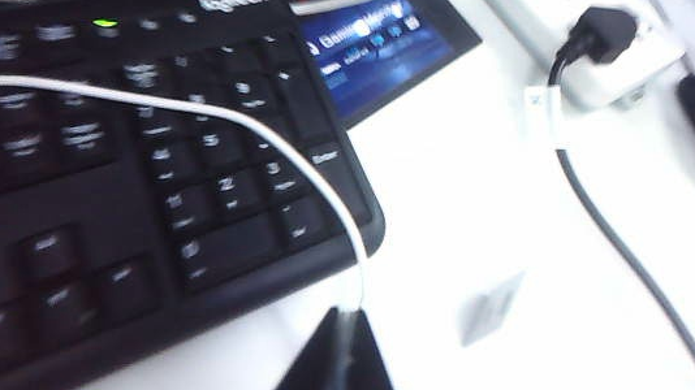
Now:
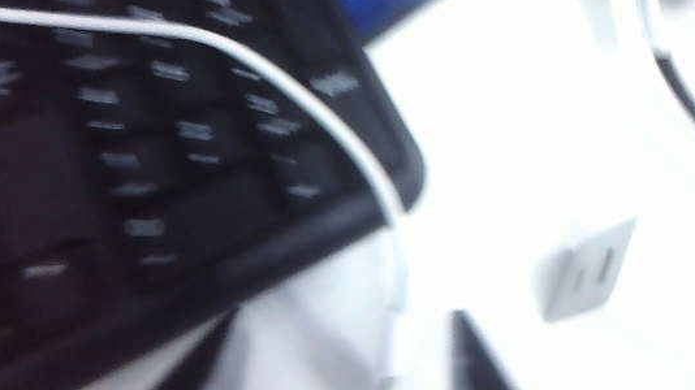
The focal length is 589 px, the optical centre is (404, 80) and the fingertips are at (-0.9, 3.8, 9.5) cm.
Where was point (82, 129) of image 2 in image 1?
[146, 176]
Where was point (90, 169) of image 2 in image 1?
[152, 205]
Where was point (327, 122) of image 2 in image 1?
[317, 183]
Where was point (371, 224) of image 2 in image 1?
[346, 259]
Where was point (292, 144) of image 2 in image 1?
[292, 198]
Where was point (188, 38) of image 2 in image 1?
[219, 115]
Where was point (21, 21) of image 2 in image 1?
[103, 96]
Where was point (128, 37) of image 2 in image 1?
[177, 112]
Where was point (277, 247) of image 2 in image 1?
[280, 270]
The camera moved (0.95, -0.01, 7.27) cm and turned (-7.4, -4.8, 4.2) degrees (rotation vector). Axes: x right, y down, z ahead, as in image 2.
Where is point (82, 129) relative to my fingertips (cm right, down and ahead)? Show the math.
In image 1: (146, 176)
Lens distortion: small
With the camera's turn undone = (146, 176) rotated by (7.4, 4.8, -4.2) degrees = (211, 113)
Disparity in x = 211 − 82 = 129 px
Pixels from centre = 211 − 404 = -193 px
Depth = (focal length × move right − pixels from centre × move ahead) ÷ disparity = (589 × 0.95 − (-193) × 7.27) ÷ 129 = (559.55 − (-1403.11)) ÷ 129 = 1962.66 ÷ 129 = 15.2 cm
Right of the camera = (x − centre x) × depth ÷ focal length = (82 − 404) × 15.2 ÷ 589 = -8.3 cm
Down from the camera = (y − centre y) × depth ÷ focal length = (129 − 80) × 15.2 ÷ 589 = 1.3 cm
From the fingertips = (right, down, depth) − fingertips = (-8.3, 1.3, 15.2) − (-0.9, 3.8, 9.5) = (-7.4, -2.5, 5.7) cm
Between the fingers? no
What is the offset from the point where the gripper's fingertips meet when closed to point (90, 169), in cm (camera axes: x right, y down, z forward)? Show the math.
In image 1: (152, 205)
Lens distortion: small
With the camera's turn undone = (152, 205) rotated by (7.4, 4.8, -4.2) degrees = (219, 140)
Disparity in x = 219 − 90 = 129 px
Pixels from centre = 219 − 404 = -185 px
Depth = (focal length × move right − pixels from centre × move ahead) ÷ disparity = (589 × 0.95 − (-185) × 7.27) ÷ 129 = (559.55 − (-1344.95)) ÷ 129 = 1904.5 ÷ 129 = 14.8 cm
Right of the camera = (x − centre x) × depth ÷ focal length = (90 − 404) × 14.8 ÷ 589 = -7.9 cm
Down from the camera = (y − centre y) × depth ÷ focal length = (169 − 80) × 14.8 ÷ 589 = 2.2 cm
From the fingertips = (right, down, depth) − fingertips = (-7.9, 2.2, 14.8) − (-0.9, 3.8, 9.5) = (-7.0, -1.6, 5.3) cm
Between the fingers? no
